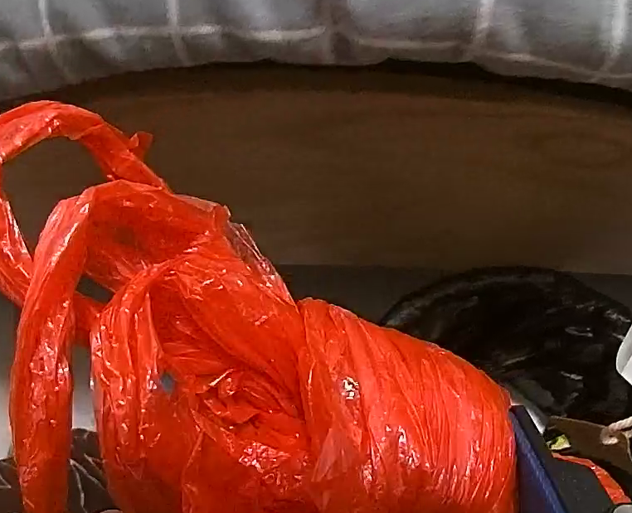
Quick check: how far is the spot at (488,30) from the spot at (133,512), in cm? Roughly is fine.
15 cm
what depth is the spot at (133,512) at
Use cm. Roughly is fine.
7 cm
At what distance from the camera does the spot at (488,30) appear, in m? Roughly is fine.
0.14 m
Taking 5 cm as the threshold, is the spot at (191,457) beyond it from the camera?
Yep
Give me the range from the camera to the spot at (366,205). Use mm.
273 mm
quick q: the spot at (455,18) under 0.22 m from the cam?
Yep
